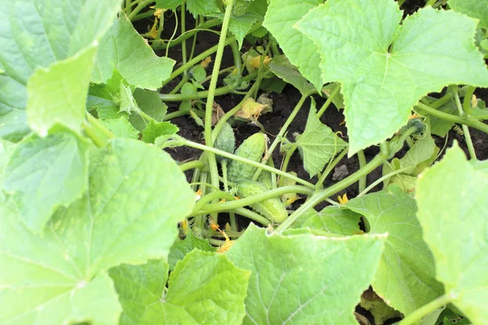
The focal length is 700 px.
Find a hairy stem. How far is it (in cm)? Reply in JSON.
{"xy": [334, 188], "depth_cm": 90.9}
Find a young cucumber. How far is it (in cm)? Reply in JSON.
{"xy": [264, 205], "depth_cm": 93.0}
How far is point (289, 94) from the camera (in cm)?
114.5
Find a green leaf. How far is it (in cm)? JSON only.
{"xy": [399, 250], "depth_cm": 79.2}
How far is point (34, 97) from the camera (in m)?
0.587
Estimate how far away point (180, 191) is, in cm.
64.3
